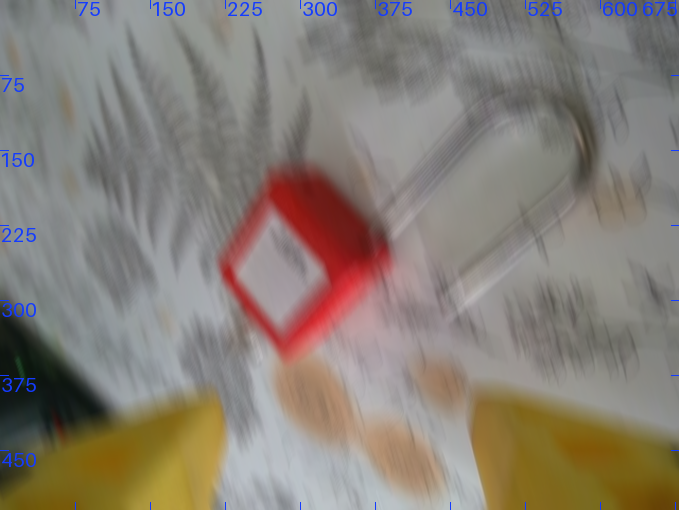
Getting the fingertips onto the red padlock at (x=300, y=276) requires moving 0.013 meters to the left, 0.016 meters up and 0.036 meters forward.
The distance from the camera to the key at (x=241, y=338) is 0.177 meters.
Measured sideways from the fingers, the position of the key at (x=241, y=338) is 0.044 meters to the left.
